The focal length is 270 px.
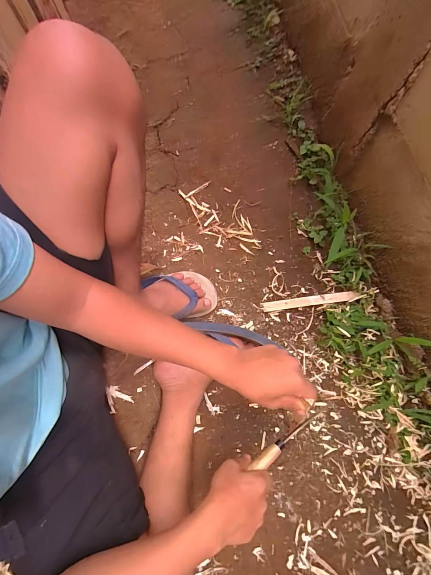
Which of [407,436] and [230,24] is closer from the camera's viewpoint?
[407,436]

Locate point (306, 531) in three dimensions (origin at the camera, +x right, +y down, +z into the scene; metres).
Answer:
(0.163, 0.443, 0.478)

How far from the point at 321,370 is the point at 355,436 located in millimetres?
140

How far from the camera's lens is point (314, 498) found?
0.500 m

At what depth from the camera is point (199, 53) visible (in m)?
0.898

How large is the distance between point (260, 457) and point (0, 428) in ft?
1.166

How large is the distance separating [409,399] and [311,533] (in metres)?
0.324

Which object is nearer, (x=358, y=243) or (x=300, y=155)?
(x=358, y=243)

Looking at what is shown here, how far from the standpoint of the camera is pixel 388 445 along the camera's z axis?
0.541m

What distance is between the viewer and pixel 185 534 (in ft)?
0.991

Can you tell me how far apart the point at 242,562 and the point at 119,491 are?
0.259 metres

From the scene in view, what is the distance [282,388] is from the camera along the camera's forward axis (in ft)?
1.117

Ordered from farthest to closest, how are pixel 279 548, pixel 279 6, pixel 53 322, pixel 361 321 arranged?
pixel 279 6 → pixel 361 321 → pixel 279 548 → pixel 53 322

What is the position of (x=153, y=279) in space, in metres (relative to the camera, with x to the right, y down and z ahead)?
(-0.139, -0.014, 0.596)

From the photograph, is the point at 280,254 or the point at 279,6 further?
the point at 279,6

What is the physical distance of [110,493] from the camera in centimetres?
35.9

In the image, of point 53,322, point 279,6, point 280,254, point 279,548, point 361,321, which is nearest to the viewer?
point 53,322

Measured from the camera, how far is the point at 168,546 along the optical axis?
293mm

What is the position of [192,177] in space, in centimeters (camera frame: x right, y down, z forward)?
(-6.3, -27.8, 72.2)

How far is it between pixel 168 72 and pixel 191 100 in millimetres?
178

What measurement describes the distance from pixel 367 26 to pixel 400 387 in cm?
71.8

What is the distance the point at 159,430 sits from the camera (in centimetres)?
46.7

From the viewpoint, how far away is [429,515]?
50.1 cm
